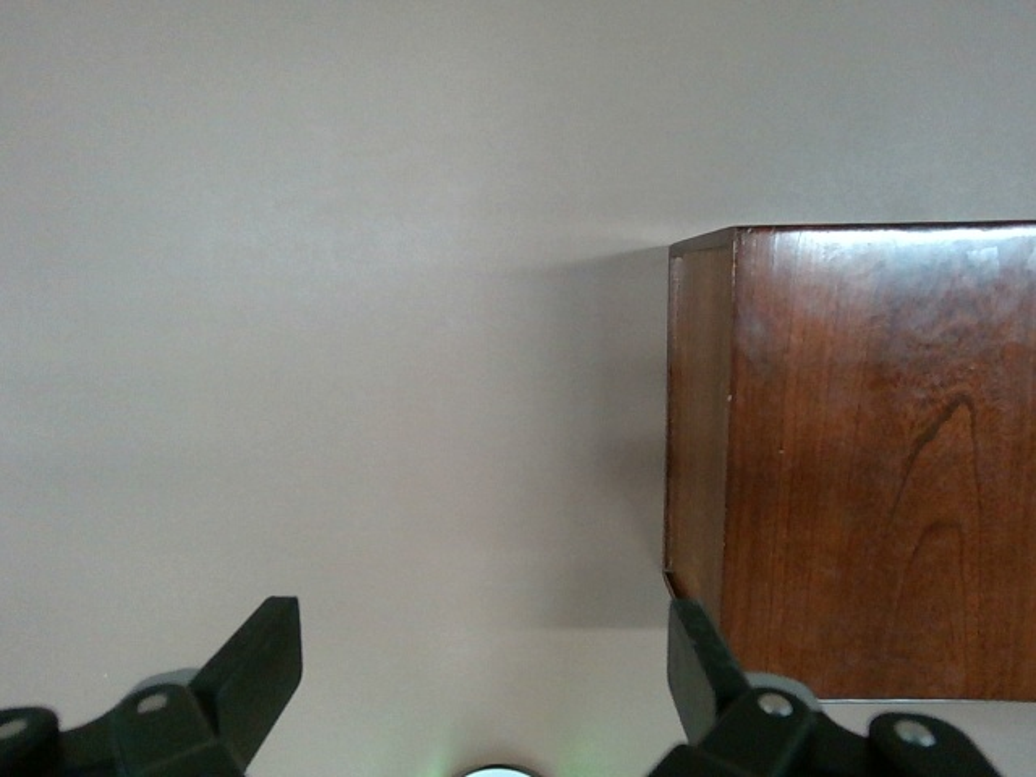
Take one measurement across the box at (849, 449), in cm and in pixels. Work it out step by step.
Actual size ~ 33.8 cm
Edges: (849, 225), (849, 696)
Apparent size = 696 - 225 = 471 px
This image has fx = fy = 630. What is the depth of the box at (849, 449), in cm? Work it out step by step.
Depth = focal length * actual size / apparent size = 630 * 33.8 / 471 = 45.2 cm
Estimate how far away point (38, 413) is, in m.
0.662
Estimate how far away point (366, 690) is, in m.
0.707
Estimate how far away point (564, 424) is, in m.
0.648
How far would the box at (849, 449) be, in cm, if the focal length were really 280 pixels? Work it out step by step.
Depth = focal length * actual size / apparent size = 280 * 33.8 / 471 = 20.1 cm
